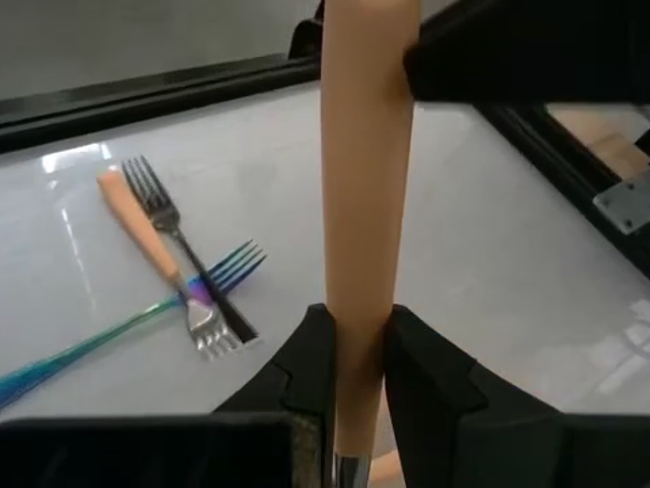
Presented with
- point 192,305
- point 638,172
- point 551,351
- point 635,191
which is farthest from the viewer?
point 638,172

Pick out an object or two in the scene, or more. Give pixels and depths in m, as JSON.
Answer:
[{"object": "orange-handled fork", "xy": [364, 161], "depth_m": 0.088}]

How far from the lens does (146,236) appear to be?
0.336 meters

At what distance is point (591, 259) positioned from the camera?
0.442m

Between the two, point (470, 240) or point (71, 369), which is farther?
point (470, 240)

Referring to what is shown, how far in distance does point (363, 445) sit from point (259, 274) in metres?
0.250

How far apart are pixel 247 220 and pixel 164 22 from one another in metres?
1.932

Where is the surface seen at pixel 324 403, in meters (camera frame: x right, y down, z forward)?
(0.000, 0.024, 0.065)

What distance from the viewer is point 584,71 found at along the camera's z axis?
0.237ft

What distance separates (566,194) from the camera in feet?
1.610

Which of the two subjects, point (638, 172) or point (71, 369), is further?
point (638, 172)

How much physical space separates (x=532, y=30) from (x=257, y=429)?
73mm

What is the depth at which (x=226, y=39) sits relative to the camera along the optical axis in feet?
6.394

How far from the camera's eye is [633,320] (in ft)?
1.340

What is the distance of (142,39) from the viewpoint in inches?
72.04

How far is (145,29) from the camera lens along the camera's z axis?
1.872 meters

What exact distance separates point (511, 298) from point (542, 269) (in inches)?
2.24

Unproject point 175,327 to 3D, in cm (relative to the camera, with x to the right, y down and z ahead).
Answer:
(-10.7, 5.9, 31.0)
